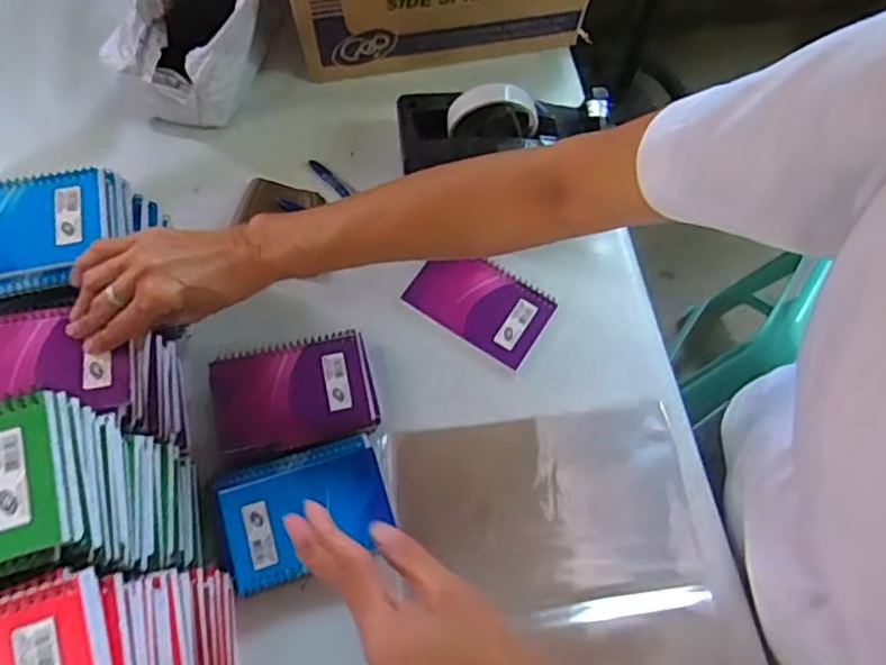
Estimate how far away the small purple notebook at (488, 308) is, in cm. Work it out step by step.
Opposite edges: (422, 266), (538, 338)
True size ≈ 13.0 cm
Size in pixels = √((538 - 422)² + (338 - 266)²) = 137 px
Focal length ≈ 650 px
Distance = focal length × true size / size in pixels = 650 × 13.0 / 137 = 61.7 cm
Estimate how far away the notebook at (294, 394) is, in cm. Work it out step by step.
Opposite edges: (213, 414), (371, 379)
True size ≈ 14.2 cm
Size in pixels = √((371 - 213)² + (414 - 379)²) = 162 px
Distance = focal length × true size / size in pixels = 650 × 14.2 / 162 = 57.0 cm
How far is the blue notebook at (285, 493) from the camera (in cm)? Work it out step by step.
Opposite edges: (222, 542), (387, 491)
True size ≈ 14.1 cm
Size in pixels = √((387 - 222)² + (542 - 491)²) = 173 px
Distance = focal length × true size / size in pixels = 650 × 14.1 / 173 = 53.0 cm
